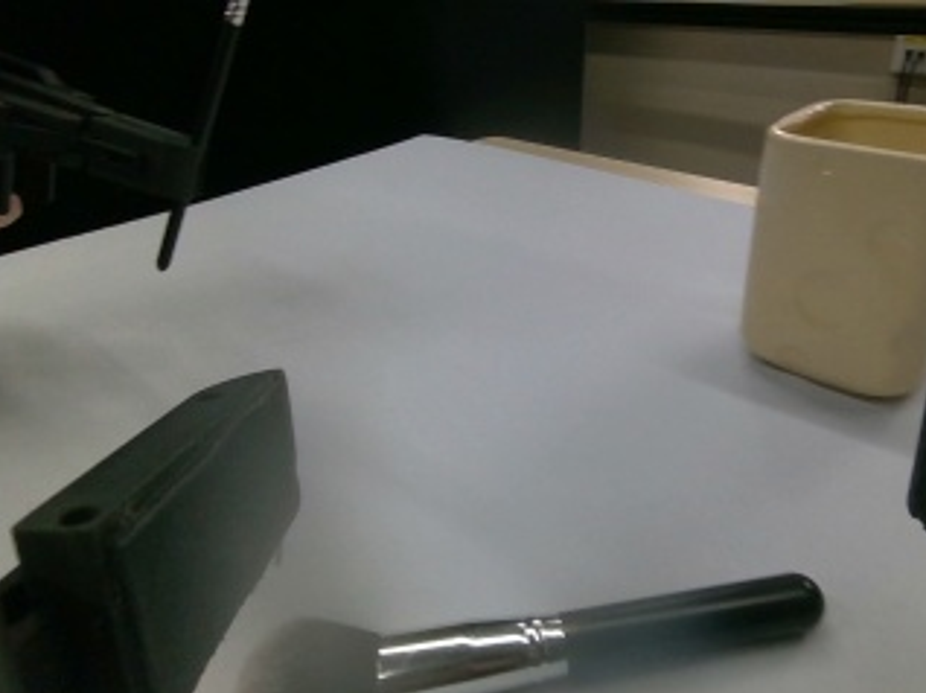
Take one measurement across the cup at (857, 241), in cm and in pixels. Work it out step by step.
Real size: about 13.1 cm
Opposite edges: (814, 380), (901, 106)
Size in pixels = sqrt((901 - 814)^2 + (380 - 106)^2) = 287 px
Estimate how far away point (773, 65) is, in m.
1.439
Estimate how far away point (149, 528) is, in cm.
5.9
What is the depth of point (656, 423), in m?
0.272
